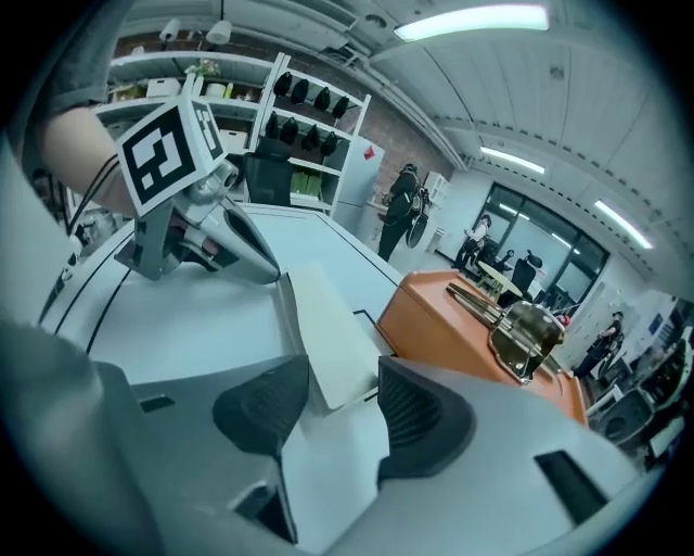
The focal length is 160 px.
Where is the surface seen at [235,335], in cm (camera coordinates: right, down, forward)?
(-10.0, 5.4, 12.7)

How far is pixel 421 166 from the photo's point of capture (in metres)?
3.040

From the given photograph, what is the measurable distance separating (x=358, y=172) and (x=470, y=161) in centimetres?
377.2

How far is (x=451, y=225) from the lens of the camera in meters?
3.999

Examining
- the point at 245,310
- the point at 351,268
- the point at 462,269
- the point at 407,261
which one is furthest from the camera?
the point at 462,269

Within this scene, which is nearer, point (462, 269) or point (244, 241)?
point (244, 241)

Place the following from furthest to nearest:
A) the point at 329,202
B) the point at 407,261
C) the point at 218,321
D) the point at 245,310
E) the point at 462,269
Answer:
the point at 462,269, the point at 407,261, the point at 329,202, the point at 245,310, the point at 218,321

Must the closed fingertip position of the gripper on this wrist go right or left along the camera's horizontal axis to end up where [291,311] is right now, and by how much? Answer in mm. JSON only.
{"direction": "left", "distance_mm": 50}

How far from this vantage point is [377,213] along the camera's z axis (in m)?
2.500

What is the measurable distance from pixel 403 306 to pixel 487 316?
9.0cm

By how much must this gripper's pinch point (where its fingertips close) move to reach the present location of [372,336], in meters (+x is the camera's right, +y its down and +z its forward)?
(0.037, 0.016, 0.073)

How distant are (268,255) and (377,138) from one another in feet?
10.355

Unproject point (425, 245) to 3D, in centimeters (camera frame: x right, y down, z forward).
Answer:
(196.7, -74.6, 378.5)

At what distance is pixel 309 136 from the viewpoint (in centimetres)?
126.3

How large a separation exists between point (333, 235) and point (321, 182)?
198.0cm

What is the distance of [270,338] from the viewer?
138mm

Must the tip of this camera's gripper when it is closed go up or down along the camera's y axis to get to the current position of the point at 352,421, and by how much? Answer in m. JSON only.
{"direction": "down", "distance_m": 0.056}

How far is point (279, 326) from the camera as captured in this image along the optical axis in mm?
152

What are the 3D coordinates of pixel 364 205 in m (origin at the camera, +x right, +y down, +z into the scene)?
(0.265, -1.009, 2.227)

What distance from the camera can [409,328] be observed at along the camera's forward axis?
0.499ft

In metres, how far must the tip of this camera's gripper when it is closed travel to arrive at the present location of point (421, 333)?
0.084

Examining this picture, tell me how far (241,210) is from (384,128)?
3.244m

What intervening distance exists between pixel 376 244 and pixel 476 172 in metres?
3.756

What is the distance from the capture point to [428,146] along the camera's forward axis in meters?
2.816

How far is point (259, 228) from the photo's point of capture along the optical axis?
1.093 ft

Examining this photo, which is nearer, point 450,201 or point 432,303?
point 432,303

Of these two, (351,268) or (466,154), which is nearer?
(351,268)
